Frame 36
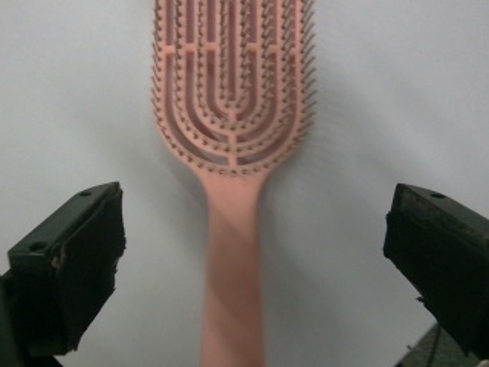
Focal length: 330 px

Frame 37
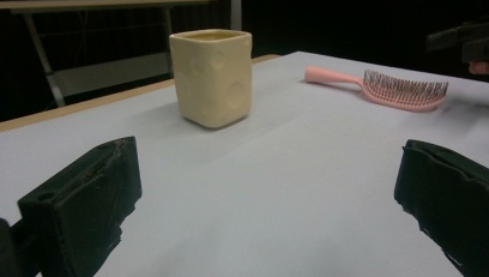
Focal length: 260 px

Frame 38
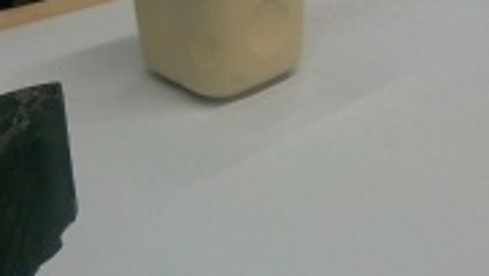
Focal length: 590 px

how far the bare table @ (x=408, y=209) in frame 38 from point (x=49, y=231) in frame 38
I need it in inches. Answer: 7.7 inches
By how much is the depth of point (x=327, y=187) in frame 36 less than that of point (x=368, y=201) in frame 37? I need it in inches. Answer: 2.4 inches
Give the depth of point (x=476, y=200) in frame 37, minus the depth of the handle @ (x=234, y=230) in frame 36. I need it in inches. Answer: -2.8 inches
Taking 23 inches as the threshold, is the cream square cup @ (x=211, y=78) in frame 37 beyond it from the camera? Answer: Nope
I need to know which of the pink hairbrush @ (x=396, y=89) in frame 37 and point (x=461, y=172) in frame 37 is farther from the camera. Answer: The pink hairbrush @ (x=396, y=89) in frame 37
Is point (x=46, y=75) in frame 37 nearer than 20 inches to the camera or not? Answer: Nope
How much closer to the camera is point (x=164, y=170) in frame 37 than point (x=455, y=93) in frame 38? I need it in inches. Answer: 3.4 inches
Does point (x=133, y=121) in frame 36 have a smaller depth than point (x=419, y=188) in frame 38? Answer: Yep
